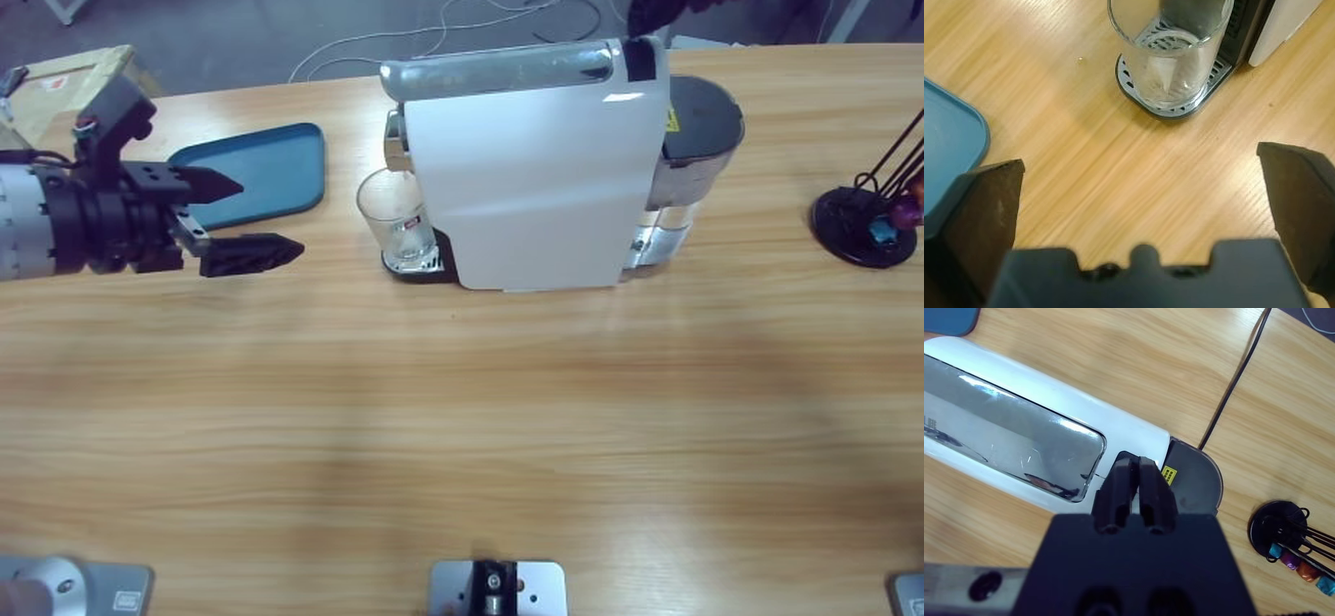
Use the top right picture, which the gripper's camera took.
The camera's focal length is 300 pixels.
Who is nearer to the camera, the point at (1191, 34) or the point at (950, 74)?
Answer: The point at (1191, 34).
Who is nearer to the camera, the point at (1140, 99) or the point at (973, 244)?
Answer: The point at (973, 244).
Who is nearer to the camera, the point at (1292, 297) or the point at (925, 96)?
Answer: The point at (1292, 297).
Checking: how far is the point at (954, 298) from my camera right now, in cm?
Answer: 8 cm.
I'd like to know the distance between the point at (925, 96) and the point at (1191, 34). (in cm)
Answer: 26 cm.
